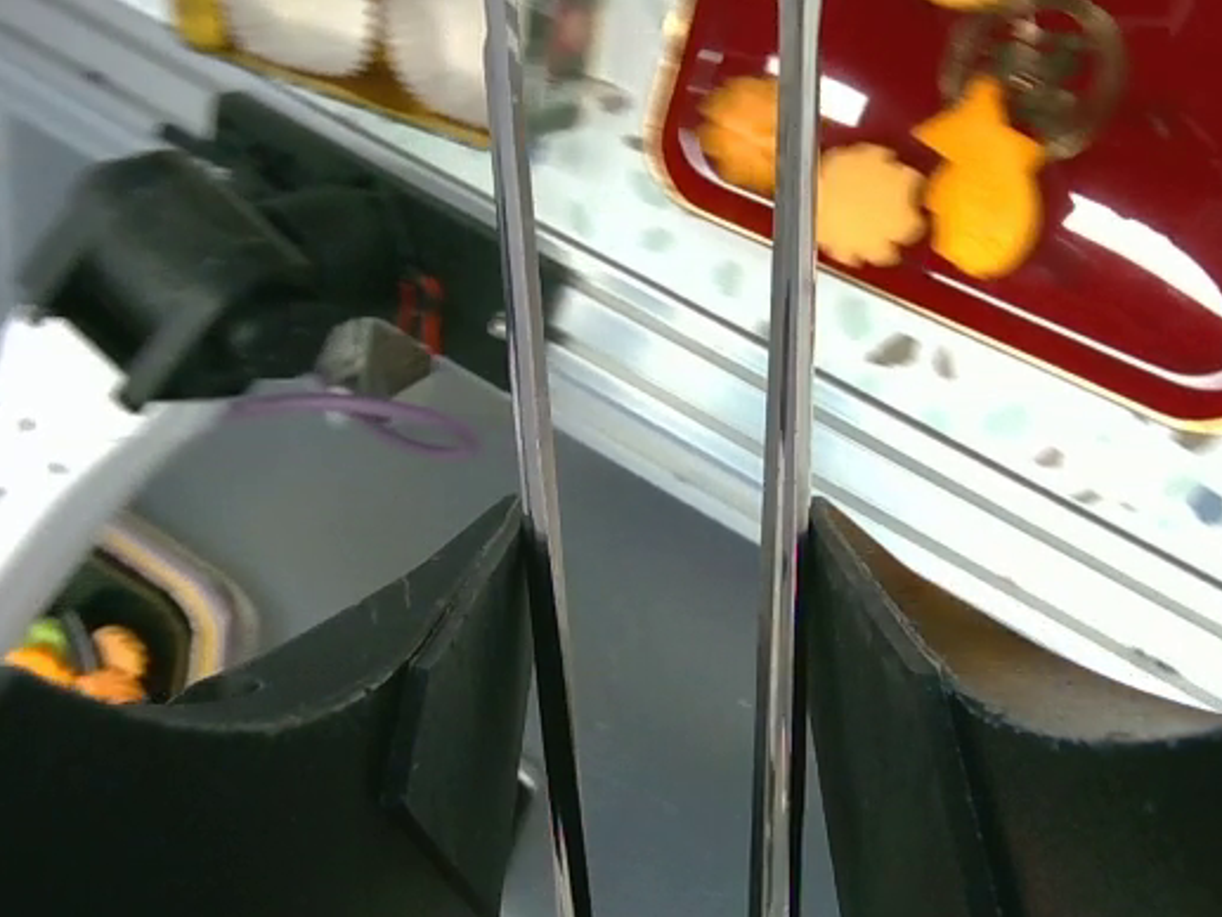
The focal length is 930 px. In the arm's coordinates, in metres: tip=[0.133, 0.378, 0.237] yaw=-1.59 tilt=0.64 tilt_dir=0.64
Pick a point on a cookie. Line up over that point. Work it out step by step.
Cookie: pixel (871, 216)
Going straight down, the gripper lands at: (921, 249)
Offset right in the picture ~ -0.018 m
Offset up in the picture ~ 0.011 m
Picture right, in the arm's axes = (cos(yaw), sin(yaw)) = (cos(-1.59), sin(-1.59)) = (-0.019, -1.000)
Picture up, in the arm's axes = (-sin(yaw), cos(yaw)) = (1.000, -0.019)
Move = offset right * picture right + offset up * picture up = -0.018 * (-0.019, -1.000) + 0.011 * (1.000, -0.019) = (0.011, 0.018) m
Target = tip + move = (0.133, 0.378) + (0.011, 0.018) = (0.144, 0.396) m
Length of the move = sqrt(0.011**2 + 0.018**2) = 0.021 m
Lined up already (within 0.02 m)? 0.021 >= 0.02, so no
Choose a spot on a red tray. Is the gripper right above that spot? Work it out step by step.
Red tray: pixel (1216, 232)
Going straight down, the gripper lands at: (921, 249)
Offset right in the picture ~ 0.093 m
Offset up in the picture ~ 0.013 m
Picture right, in the arm's axes = (cos(yaw), sin(yaw)) = (cos(-1.59), sin(-1.59)) = (-0.019, -1.000)
Picture up, in the arm's axes = (-sin(yaw), cos(yaw)) = (1.000, -0.019)
Move = offset right * picture right + offset up * picture up = 0.093 * (-0.019, -1.000) + 0.013 * (1.000, -0.019) = (0.011, -0.093) m
Target = tip + move = (0.133, 0.378) + (0.011, -0.093) = (0.144, 0.285) m
Length of the move = sqrt(0.011**2 + (-0.093)**2) = 0.094 m
Lined up (within 0.02 m)? 0.094 >= 0.02, so no
